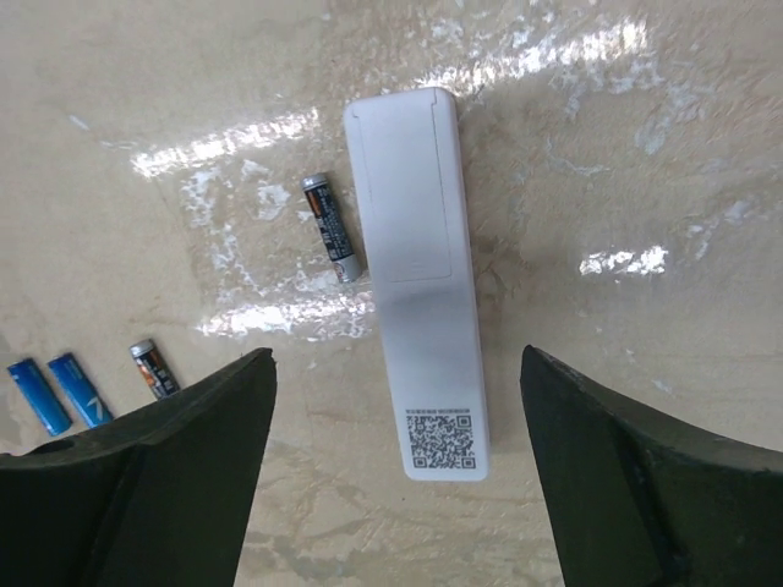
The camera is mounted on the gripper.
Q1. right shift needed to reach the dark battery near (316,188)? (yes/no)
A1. No

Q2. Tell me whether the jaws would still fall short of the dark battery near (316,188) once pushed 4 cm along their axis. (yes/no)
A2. Yes

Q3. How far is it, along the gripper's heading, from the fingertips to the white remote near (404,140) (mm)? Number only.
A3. 56

